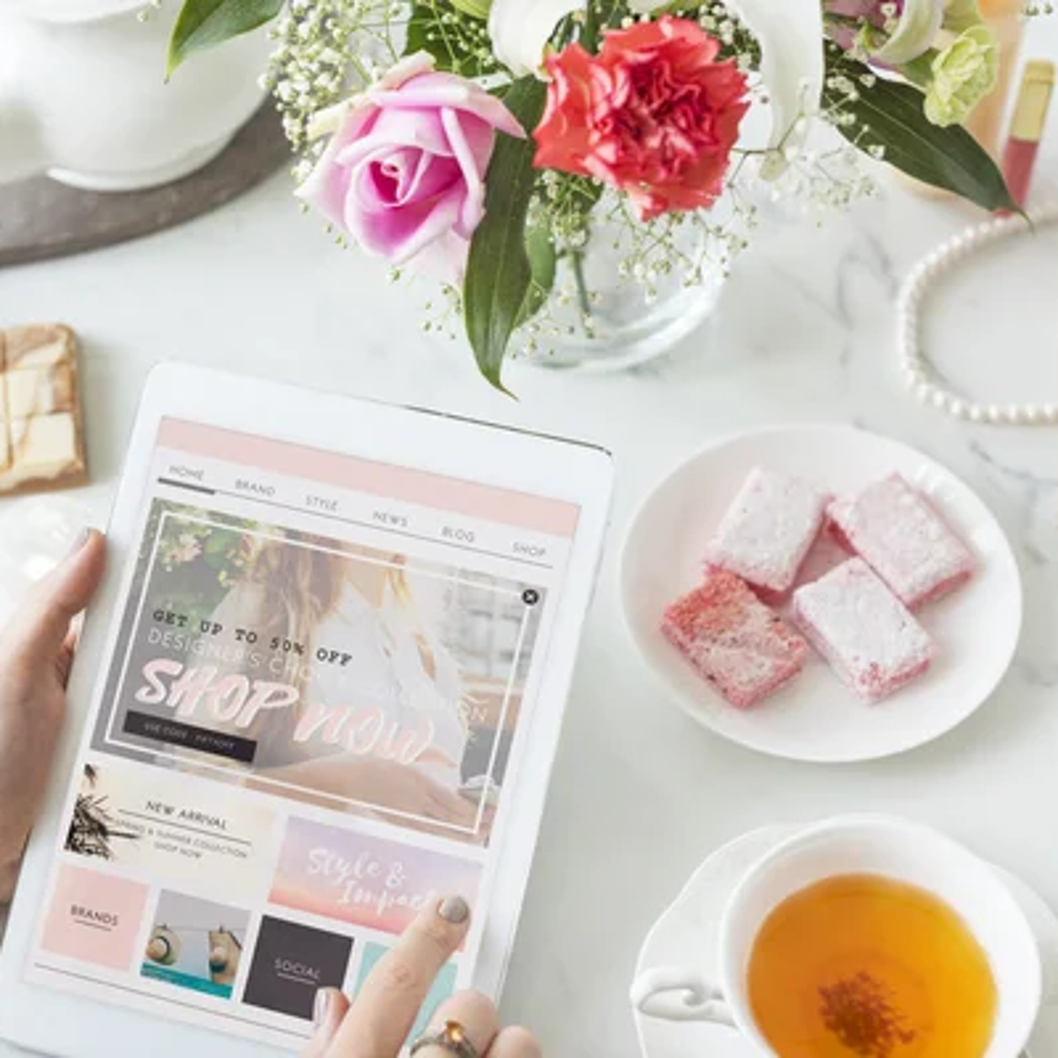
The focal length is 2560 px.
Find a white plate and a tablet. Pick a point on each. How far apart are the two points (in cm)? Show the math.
White plate: at (818, 691), depth ~ 81.0 cm
Tablet: at (300, 715), depth ~ 77.4 cm
Difference in the image plane ~ 16.2 cm
Depth difference = 81.0 - 77.4 = 3.6 cm
Distance = sqrt(difference in the image plane**2 + depth difference**2) = sqrt(16.2**2 + 3.6**2) = 16.6 cm
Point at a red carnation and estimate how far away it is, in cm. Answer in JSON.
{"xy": [646, 115], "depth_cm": 65.2}
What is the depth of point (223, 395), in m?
0.788
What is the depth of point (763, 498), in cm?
82.4
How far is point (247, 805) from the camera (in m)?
0.770
